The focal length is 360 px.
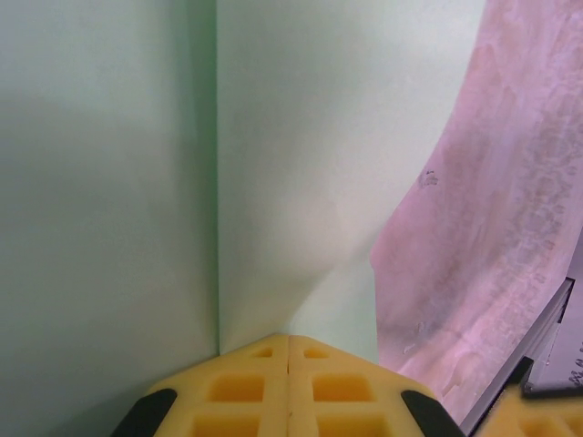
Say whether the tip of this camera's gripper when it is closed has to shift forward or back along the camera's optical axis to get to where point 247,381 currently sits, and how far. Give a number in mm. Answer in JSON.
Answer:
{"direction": "back", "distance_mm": 23}

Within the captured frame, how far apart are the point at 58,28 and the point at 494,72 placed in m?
0.147

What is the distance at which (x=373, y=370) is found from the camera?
7.1 centimetres

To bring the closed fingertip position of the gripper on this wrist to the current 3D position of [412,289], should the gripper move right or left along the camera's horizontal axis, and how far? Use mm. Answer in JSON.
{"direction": "right", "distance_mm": 49}

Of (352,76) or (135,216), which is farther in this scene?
(352,76)

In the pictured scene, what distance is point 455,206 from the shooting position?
14.8cm

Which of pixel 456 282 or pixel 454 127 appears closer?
pixel 454 127

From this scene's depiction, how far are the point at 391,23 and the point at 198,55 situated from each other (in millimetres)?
54

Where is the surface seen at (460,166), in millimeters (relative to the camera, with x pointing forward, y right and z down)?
(140, 69, -22)

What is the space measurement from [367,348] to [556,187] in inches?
9.44

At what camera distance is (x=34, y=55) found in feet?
0.144

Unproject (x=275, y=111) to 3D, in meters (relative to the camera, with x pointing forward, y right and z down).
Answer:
(0.072, -0.002, -0.022)

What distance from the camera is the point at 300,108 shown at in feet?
0.250

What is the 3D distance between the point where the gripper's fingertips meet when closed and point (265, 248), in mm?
31

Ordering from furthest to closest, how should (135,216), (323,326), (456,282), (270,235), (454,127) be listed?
(456,282) > (454,127) > (323,326) > (270,235) > (135,216)

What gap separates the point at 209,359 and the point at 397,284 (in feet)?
0.257

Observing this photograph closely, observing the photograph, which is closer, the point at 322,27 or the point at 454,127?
the point at 322,27

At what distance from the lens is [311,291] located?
9.7 cm

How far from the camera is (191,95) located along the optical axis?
59 mm

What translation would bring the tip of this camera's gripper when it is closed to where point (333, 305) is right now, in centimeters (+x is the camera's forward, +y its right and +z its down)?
(1.2, 1.3, -0.9)

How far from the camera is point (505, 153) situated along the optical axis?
0.563 feet

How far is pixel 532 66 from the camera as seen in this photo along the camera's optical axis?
0.164m

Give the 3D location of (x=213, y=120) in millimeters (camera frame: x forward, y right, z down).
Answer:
(63, -13, -18)

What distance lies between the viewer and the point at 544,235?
0.293 metres

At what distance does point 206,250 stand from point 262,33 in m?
0.042

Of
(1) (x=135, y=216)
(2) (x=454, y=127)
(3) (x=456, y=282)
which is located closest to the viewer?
(1) (x=135, y=216)
